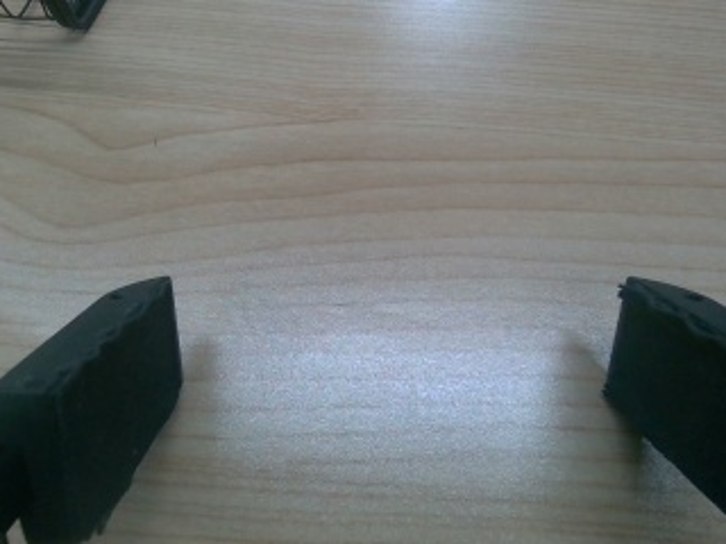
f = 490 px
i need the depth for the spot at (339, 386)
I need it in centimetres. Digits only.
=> 10.2
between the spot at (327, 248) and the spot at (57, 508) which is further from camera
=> spot at (327, 248)
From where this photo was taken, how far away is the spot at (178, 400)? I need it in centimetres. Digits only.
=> 9.7
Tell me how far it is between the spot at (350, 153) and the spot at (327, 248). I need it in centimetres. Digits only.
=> 3.0
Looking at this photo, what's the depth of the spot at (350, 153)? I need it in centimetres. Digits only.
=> 13.1
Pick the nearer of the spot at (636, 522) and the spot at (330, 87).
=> spot at (636, 522)
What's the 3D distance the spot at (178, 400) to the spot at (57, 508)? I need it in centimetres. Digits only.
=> 3.7
